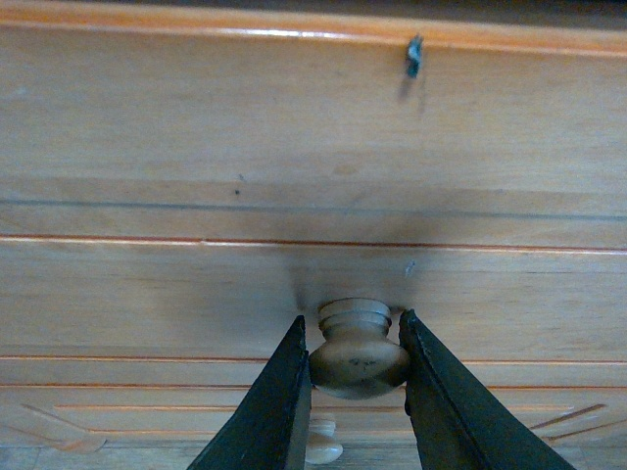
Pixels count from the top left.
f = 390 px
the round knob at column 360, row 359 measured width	1.9 cm
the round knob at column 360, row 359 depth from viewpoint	8.2 cm
